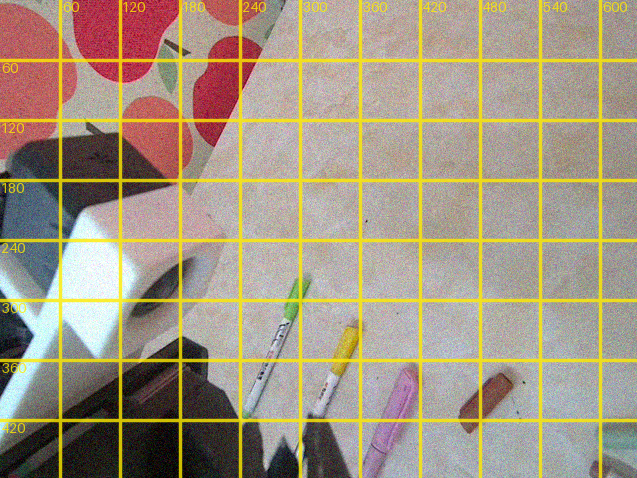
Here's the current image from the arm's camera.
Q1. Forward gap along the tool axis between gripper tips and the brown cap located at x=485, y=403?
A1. approx. 12.5 cm

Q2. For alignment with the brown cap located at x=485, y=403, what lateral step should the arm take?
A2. right: 13.5 cm

